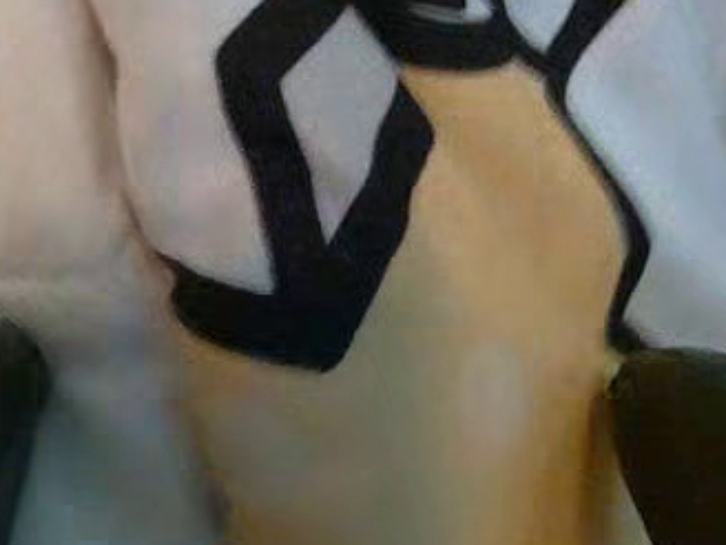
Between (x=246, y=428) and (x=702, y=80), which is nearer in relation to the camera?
(x=246, y=428)

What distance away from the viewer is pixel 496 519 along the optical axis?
0.307ft

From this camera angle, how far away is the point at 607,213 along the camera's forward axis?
4.17 inches

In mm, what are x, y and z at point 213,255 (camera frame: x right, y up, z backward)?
(-14, 1, -82)

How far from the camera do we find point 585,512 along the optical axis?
4.13 inches

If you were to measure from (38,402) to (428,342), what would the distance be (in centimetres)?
4.0

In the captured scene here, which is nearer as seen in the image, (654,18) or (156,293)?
(156,293)

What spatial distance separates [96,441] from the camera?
94mm

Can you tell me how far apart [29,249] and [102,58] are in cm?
2.0

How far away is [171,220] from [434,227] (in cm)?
2.5

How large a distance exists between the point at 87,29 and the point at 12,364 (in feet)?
0.11

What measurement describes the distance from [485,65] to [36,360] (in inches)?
2.16

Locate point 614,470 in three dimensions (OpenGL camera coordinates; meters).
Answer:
(0.029, -0.023, -0.109)

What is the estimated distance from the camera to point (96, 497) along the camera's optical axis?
9.5 centimetres

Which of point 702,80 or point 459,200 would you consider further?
point 702,80

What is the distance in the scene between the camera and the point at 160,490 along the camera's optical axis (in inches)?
3.74

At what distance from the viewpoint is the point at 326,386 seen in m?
0.08

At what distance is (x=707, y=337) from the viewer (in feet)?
0.42

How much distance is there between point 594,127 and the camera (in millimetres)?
108

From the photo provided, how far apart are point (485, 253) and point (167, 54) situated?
37mm

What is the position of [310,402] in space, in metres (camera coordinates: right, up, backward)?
(-0.005, -0.012, -0.085)
